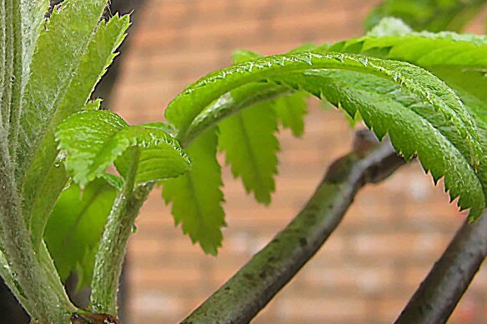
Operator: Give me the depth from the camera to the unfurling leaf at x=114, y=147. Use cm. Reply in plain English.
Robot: Measured from the camera, the unfurling leaf at x=114, y=147 is 14 cm away.
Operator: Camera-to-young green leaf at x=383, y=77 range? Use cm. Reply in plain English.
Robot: Measured from the camera, the young green leaf at x=383, y=77 is 16 cm away.
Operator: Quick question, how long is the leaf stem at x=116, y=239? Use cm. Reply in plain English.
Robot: At full length, the leaf stem at x=116, y=239 measures close to 2 cm.
